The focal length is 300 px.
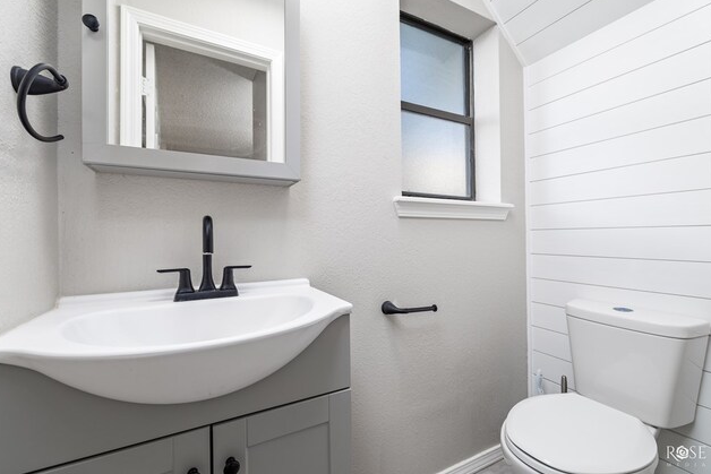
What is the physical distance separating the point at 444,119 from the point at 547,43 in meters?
0.58

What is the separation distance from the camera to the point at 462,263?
54.5 inches

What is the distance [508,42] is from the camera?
1558 millimetres

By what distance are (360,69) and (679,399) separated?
1597mm

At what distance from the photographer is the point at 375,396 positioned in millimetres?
1161

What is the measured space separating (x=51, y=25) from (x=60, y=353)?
2.66 ft

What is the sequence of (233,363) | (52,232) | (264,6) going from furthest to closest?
(264,6) > (52,232) > (233,363)

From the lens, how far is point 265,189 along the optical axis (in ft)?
3.26

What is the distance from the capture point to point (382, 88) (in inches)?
47.2

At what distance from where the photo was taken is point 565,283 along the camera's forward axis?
1458 millimetres

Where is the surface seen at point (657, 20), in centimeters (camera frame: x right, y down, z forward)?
(113, -81, 114)

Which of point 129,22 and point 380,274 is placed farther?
point 380,274

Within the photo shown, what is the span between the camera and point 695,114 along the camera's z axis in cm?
105

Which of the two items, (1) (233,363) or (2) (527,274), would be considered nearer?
(1) (233,363)

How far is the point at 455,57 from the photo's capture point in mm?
1651

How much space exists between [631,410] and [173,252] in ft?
5.35

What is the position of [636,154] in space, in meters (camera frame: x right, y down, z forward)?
(1.11, -0.33, 1.20)

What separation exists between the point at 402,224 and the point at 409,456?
0.94m

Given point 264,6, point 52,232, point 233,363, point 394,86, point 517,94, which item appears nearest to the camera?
point 233,363

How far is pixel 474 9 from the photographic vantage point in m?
1.45

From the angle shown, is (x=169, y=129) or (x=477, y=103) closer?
(x=169, y=129)

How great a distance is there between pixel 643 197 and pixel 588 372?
0.72m

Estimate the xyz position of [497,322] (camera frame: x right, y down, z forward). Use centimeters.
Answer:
(70, 42, 150)
